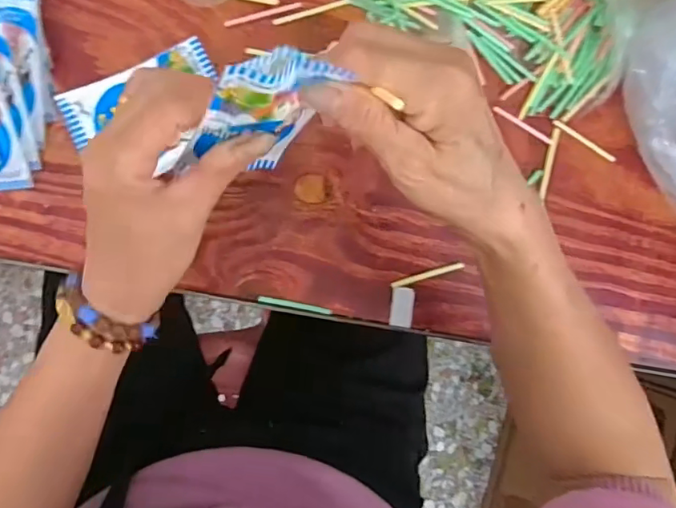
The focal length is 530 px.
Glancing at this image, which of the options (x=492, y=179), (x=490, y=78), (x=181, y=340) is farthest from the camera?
(x=181, y=340)

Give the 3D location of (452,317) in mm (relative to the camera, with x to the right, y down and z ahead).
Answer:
(89, 50, 439)

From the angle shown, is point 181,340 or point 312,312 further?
point 181,340

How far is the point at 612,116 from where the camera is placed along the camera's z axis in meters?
0.460

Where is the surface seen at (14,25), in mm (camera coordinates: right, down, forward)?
(-208, -147, 316)

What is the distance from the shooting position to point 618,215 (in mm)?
477

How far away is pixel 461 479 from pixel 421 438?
0.648 meters

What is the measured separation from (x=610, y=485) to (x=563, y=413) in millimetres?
46

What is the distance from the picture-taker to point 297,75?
8.77 inches

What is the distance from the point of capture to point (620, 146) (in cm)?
47.0

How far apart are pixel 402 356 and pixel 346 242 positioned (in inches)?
6.61

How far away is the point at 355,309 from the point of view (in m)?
0.425

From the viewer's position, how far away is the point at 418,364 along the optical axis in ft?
1.789

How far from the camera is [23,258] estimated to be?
35.9cm

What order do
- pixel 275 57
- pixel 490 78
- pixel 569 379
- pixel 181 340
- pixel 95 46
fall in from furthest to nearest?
pixel 181 340
pixel 490 78
pixel 95 46
pixel 569 379
pixel 275 57

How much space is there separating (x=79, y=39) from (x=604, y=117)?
0.420m

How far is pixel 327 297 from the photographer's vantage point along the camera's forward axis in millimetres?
418

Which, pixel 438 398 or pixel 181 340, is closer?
pixel 181 340

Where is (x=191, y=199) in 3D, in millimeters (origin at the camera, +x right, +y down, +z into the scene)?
(-72, -27, 252)

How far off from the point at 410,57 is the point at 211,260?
0.221m

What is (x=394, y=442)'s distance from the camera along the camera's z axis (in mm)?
522

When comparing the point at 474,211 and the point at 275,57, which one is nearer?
the point at 275,57

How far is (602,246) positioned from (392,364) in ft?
0.704
